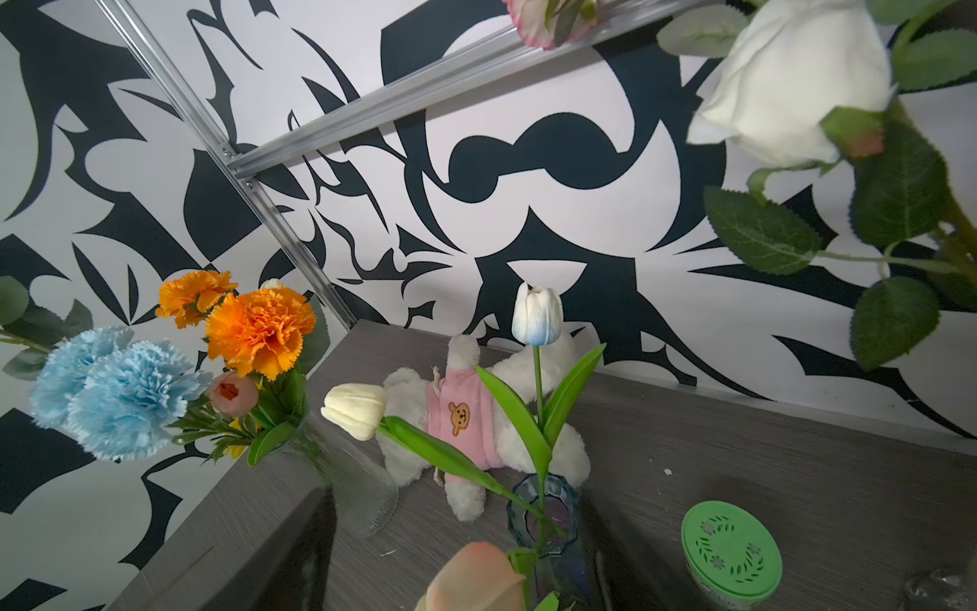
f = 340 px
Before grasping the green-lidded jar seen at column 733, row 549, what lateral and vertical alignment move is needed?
21.8 cm right / 20.8 cm down

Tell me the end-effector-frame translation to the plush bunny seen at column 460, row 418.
1.7 cm left / 22.9 cm down / 27.3 cm forward

